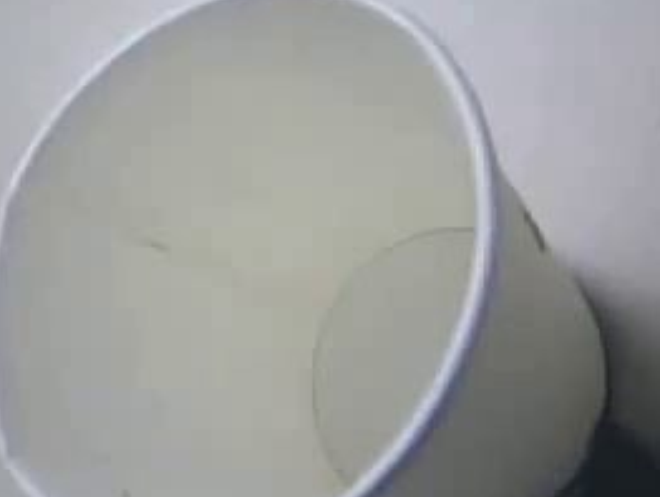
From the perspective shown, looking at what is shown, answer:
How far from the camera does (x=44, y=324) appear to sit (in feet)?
0.569

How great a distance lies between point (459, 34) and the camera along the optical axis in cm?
24.6

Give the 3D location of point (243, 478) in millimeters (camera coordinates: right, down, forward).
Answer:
(-14, 35, 193)

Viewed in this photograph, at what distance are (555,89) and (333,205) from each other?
0.049 metres

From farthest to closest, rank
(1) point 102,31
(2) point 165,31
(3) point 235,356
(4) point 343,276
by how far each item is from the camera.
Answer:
1. (1) point 102,31
2. (4) point 343,276
3. (3) point 235,356
4. (2) point 165,31

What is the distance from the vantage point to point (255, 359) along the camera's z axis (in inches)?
8.72

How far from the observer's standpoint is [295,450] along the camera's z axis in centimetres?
22.2

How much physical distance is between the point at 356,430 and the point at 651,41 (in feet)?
0.290

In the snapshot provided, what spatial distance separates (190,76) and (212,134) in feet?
0.042

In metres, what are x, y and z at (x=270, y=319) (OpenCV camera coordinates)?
(-0.011, 0.013, 0.227)

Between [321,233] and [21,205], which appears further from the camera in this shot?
[321,233]

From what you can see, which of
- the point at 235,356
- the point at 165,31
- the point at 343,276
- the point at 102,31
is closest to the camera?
the point at 165,31

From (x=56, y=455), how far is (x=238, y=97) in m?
0.057

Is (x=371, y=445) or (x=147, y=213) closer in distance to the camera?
(x=147, y=213)

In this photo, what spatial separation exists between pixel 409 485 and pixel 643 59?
11.3 centimetres

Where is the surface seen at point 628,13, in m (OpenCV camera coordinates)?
(0.054, -0.043, 0.231)

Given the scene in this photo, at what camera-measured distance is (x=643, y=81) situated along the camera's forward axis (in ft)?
0.741

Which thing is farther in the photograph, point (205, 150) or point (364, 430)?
point (364, 430)

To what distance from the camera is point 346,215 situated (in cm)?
22.2

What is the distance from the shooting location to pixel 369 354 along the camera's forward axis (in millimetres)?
237

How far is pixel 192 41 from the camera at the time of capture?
0.172 metres

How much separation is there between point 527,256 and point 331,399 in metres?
0.086

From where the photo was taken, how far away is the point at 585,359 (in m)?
0.200
